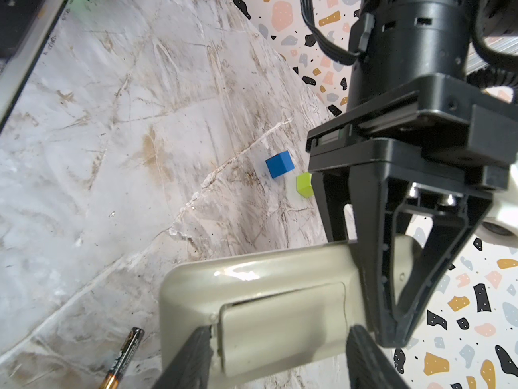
Give me the side offset to the green cube at (301, 184), measured from the fingertips. Measure in inches.
right 1.6 inches
What's the distance between the gripper's fingertips and the blue cube at (279, 163) in inches?
13.2 inches
How far ahead along the tool axis is the green cube at (301, 184) from the TCP in inches?
14.4 inches
